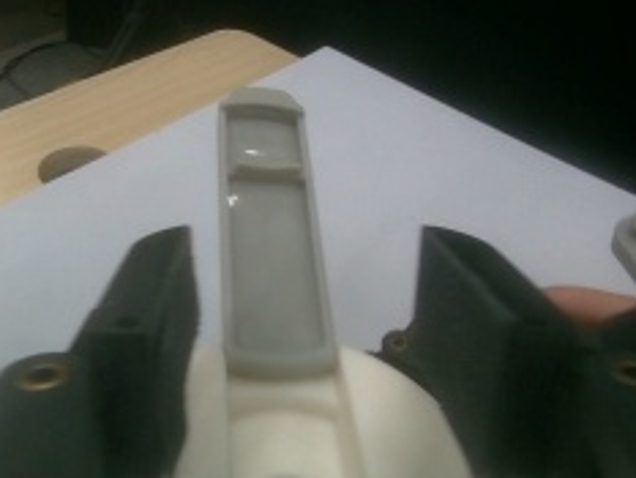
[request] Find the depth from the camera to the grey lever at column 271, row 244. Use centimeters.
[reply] The camera is 14.3 centimeters from the grey lever at column 271, row 244.
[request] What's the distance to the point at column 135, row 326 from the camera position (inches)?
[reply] Approximately 2.9 inches.
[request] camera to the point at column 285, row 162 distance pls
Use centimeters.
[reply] I'd say 16.7 centimeters.
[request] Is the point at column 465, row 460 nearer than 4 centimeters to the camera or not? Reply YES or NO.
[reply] NO
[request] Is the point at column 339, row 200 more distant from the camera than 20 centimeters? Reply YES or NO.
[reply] YES
